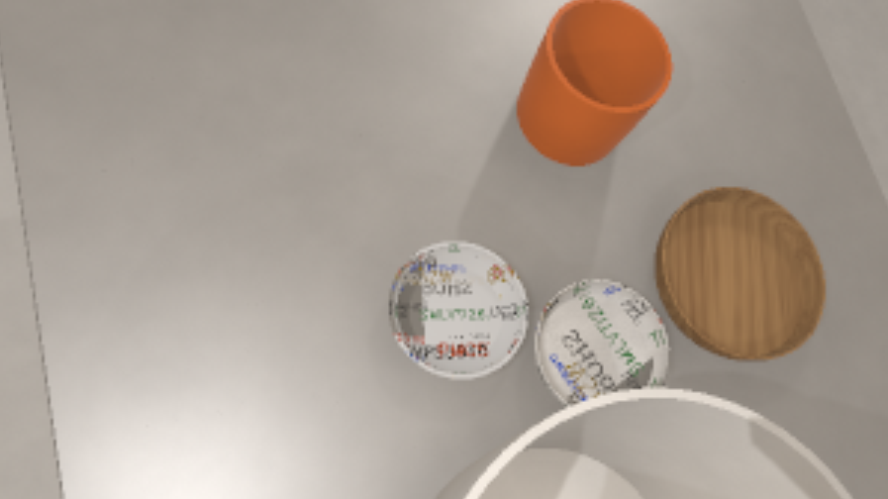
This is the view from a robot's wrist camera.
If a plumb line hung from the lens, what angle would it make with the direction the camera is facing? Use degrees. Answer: 23
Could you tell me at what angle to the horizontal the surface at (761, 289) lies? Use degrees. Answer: 0
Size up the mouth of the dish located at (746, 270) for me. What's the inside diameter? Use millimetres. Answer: 132
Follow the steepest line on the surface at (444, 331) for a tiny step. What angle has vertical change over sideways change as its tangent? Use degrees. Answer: 0
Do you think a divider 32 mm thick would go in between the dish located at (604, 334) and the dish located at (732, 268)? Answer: No.
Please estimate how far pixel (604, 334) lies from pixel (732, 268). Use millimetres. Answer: 124
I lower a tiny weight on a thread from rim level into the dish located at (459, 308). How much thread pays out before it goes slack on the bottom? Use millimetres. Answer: 12
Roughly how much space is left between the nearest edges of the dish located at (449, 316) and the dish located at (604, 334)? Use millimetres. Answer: 7
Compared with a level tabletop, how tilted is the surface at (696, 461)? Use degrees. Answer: 85
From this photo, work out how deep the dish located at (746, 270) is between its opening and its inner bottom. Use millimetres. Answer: 18
